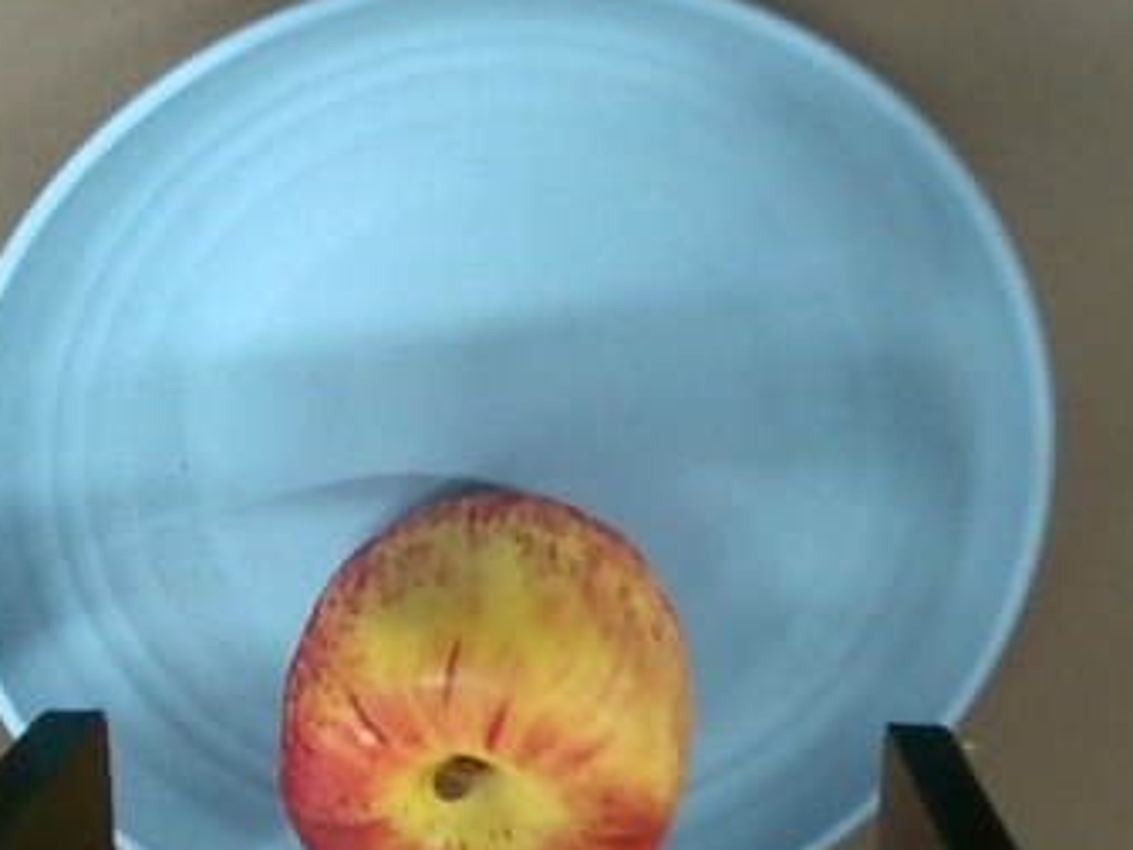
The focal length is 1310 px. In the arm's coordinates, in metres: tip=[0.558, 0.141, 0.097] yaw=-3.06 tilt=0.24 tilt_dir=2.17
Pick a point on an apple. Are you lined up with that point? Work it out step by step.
Apple: pixel (483, 747)
Spot straight below the gripper: (480, 614)
Error right in the picture ≈ -0.001 m
Error up in the picture ≈ -0.020 m
Picture right, in the arm's axes = (cos(yaw), sin(yaw)) = (cos(-3.06), sin(-3.06)) = (-0.997, -0.082)
Picture up, in the arm's axes = (-sin(yaw), cos(yaw)) = (0.082, -0.997)
Move = error right × picture right + error up × picture up = -0.001 × (-0.997, -0.082) + (-0.020) × (0.082, -0.997) = (-0.001, 0.020) m
New position = tip + move = (0.558, 0.141) + (-0.001, 0.020) = (0.557, 0.161) m
Length of the move = √((-0.001)² + 0.020²) = 0.02002 m
Lined up (within 0.02 m)? 0.02002 ≥ 0.02, so no
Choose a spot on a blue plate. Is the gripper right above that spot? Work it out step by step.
Blue plate: pixel (588, 237)
Spot straight below the gripper: (480, 614)
Error right in the picture ≈ 0.024 m
Error up in the picture ≈ 0.048 m
Picture right, in the arm's axes = (cos(yaw), sin(yaw)) = (cos(-3.06), sin(-3.06)) = (-0.997, -0.082)
Picture up, in the arm's axes = (-sin(yaw), cos(yaw)) = (0.082, -0.997)
Move = error right × picture right + error up × picture up = 0.024 × (-0.997, -0.082) + 0.048 × (0.082, -0.997) = (-0.020, -0.050) m
New position = tip + move = (0.558, 0.141) + (-0.020, -0.050) = (0.538, 0.091) m
Length of the move = √((-0.020)² + (-0.050)²) = 0.054 m
Lined up (within 0.02 m)? 0.054 ≥ 0.02, so no
